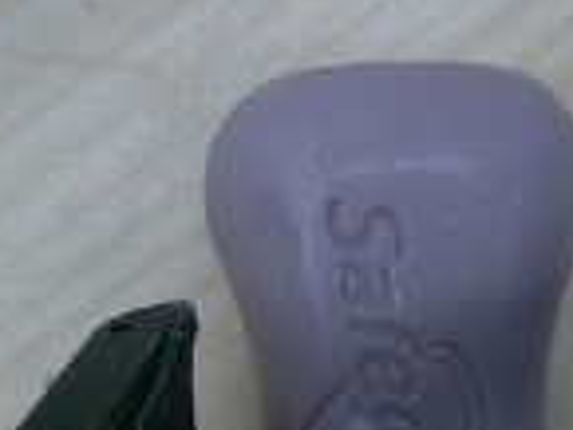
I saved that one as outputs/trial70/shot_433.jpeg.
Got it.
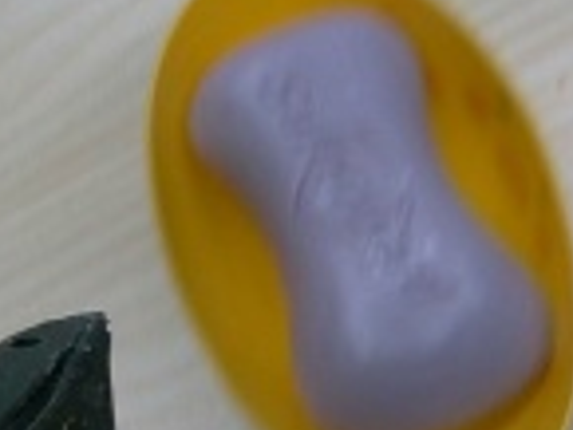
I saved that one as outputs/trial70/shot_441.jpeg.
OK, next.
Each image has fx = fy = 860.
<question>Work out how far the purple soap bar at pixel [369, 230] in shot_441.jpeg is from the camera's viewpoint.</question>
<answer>16.1 centimeters</answer>
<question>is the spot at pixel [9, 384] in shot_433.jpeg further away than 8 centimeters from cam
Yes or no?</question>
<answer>yes</answer>
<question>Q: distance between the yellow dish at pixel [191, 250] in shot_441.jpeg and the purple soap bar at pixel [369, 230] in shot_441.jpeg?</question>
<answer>3.6 centimeters</answer>
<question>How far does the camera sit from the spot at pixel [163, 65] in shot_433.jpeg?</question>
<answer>13.9 centimeters</answer>
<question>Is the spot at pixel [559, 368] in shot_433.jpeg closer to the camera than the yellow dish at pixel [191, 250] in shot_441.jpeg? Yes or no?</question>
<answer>yes</answer>
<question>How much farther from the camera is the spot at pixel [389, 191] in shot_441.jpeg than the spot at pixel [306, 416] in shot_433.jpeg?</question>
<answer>5.5 centimeters</answer>
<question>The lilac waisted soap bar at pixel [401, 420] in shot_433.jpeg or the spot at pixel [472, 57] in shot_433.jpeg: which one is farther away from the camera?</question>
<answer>the spot at pixel [472, 57] in shot_433.jpeg</answer>
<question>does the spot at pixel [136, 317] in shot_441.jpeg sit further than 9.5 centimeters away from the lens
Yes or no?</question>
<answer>yes</answer>
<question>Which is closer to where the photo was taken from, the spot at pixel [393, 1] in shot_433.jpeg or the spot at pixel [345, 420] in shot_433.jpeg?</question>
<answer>the spot at pixel [345, 420] in shot_433.jpeg</answer>
